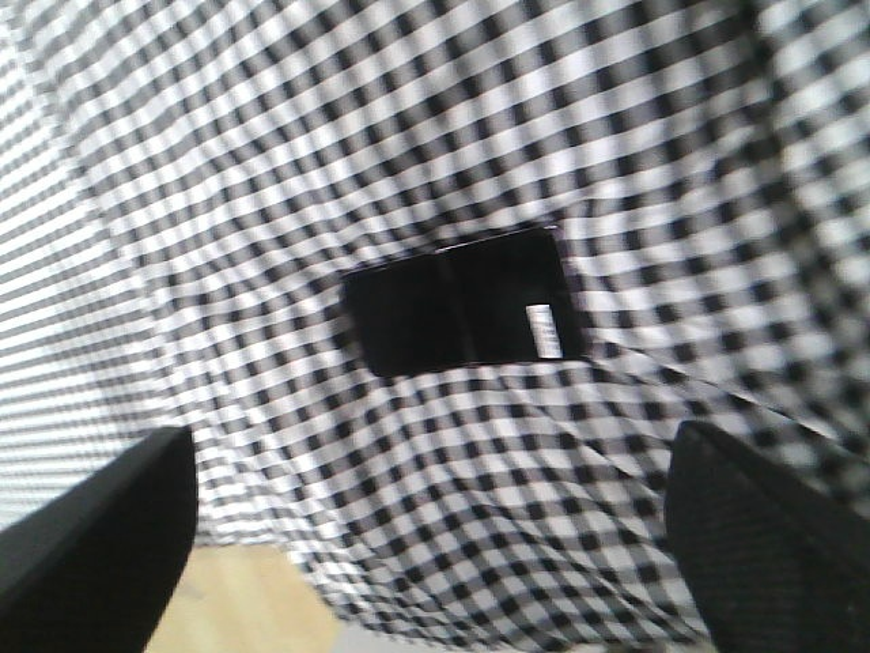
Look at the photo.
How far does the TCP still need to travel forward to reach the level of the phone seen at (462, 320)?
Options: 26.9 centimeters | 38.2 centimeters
26.9 centimeters

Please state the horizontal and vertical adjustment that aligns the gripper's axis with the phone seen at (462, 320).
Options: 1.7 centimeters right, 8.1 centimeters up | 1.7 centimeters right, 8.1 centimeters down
1.7 centimeters right, 8.1 centimeters down

